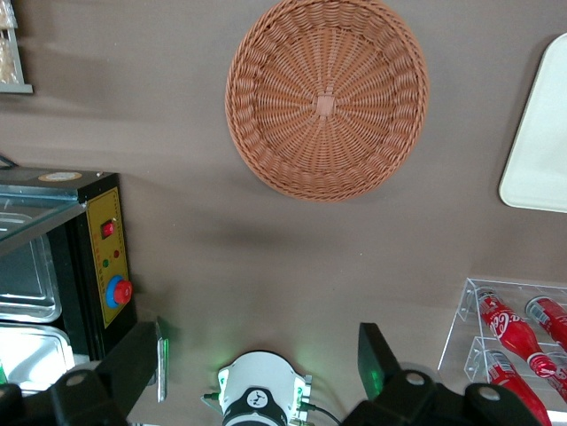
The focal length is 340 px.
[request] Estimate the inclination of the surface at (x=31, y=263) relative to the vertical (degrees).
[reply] Around 85 deg
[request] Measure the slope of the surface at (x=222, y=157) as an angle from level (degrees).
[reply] Around 0 deg
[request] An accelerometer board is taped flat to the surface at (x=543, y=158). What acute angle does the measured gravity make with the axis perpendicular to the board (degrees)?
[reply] Around 0 deg
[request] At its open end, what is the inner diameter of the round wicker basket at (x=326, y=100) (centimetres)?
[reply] Around 27cm
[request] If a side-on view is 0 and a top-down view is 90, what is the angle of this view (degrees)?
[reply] Around 71 deg
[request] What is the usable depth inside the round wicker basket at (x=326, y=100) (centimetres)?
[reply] Around 4cm
